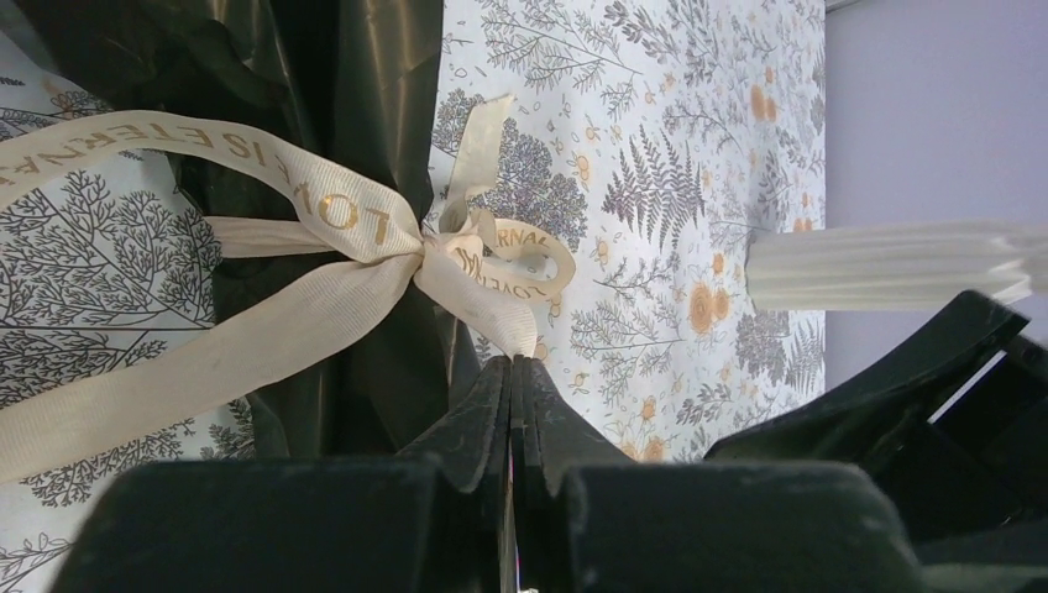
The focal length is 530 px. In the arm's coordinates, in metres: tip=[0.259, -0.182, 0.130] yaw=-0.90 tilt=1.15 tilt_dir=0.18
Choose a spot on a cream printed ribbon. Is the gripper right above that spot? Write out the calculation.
Cream printed ribbon: at (93, 414)
Where the gripper would land: (430, 363)
Offset right in the image ≈ -0.081 m
Offset up in the image ≈ -0.016 m
Image right, in the arm's axes = (cos(yaw), sin(yaw)) = (cos(-0.90), sin(-0.90)) = (0.622, -0.783)
Image up, in the arm's axes = (-sin(yaw), cos(yaw)) = (0.783, 0.622)
Move = offset right × image right + offset up × image up = -0.081 × (0.622, -0.783) + (-0.016) × (0.783, 0.622) = (-0.063, 0.053) m
Goal = tip + move = (0.259, -0.182) + (-0.063, 0.053) = (0.196, -0.129) m
Length of the move = √((-0.063)² + 0.053²) = 0.082 m
Lined up (within 0.02 m)? 0.082 ≥ 0.02, so no
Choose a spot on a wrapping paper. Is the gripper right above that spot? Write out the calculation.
Wrapping paper: at (664, 141)
Where the gripper would land: (430, 363)
Offset right in the image ≈ 0.280 m
Offset up in the image ≈ 0.169 m
Image right, in the arm's axes = (cos(yaw), sin(yaw)) = (cos(-0.90), sin(-0.90)) = (0.622, -0.783)
Image up, in the arm's axes = (-sin(yaw), cos(yaw)) = (0.783, 0.622)
Move = offset right × image right + offset up × image up = 0.280 × (0.622, -0.783) + 0.169 × (0.783, 0.622) = (0.306, -0.114) m
Goal = tip + move = (0.259, -0.182) + (0.306, -0.114) = (0.565, -0.296) m
Length of the move = √(0.306² + (-0.114)²) = 0.327 m
Lined up (within 0.02 m)? 0.327 ≥ 0.02, so no
